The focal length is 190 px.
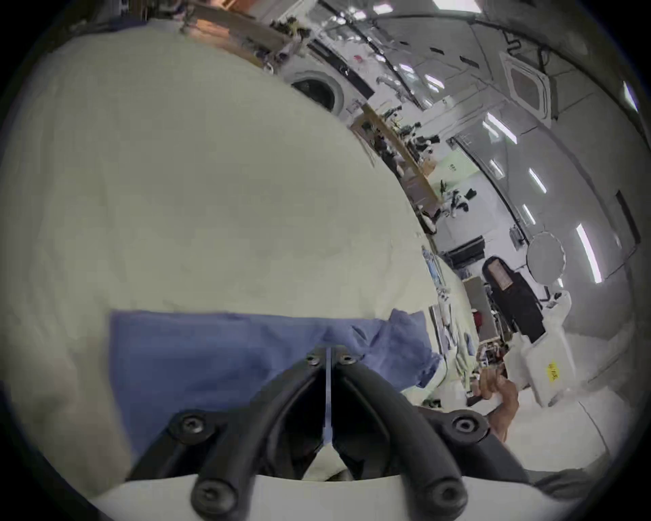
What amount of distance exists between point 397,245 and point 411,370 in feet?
1.217

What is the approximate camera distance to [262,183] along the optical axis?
0.241 meters

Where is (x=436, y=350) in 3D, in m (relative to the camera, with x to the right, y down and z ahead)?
(0.323, 0.261, 0.468)

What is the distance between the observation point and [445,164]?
13.779 ft

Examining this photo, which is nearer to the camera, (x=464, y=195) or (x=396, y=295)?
(x=396, y=295)

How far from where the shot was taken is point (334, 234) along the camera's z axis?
1.040 ft

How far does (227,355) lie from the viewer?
123 millimetres

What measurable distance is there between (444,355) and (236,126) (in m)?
0.781

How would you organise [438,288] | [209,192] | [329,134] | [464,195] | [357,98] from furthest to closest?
[464,195]
[357,98]
[438,288]
[329,134]
[209,192]

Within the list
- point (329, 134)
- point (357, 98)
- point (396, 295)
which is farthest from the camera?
point (357, 98)

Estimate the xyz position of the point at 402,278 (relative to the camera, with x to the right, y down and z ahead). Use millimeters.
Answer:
(193, 44, 461)

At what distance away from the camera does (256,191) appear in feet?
0.746

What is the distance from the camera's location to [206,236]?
0.521 feet

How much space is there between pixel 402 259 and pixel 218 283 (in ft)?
1.578

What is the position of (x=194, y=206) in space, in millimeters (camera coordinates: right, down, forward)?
(-130, -54, 158)

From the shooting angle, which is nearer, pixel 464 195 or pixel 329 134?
pixel 329 134

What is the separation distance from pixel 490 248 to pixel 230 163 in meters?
6.119

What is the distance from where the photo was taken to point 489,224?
3.709m

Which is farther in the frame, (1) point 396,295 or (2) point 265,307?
(1) point 396,295

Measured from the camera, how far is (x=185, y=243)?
141 millimetres

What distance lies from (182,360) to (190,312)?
0.039 m

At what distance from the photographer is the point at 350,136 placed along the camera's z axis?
0.750 m

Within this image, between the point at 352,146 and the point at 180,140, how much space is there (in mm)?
677
